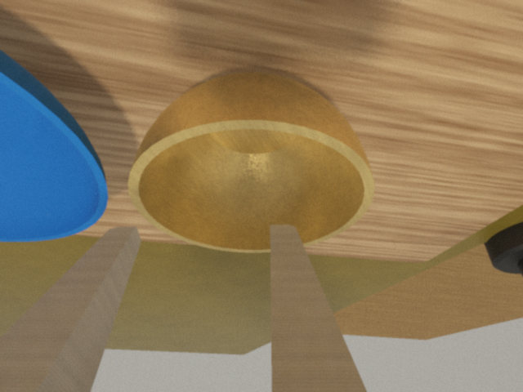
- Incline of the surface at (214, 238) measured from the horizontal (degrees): 88
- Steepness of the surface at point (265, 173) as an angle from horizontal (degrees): 53
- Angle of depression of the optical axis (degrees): 33
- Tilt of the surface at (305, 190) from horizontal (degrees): 66
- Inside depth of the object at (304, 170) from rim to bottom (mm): 51
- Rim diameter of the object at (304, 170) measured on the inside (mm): 95
